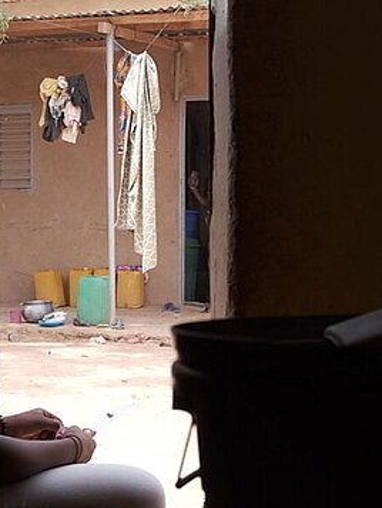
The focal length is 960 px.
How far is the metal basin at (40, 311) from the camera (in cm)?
1005.5
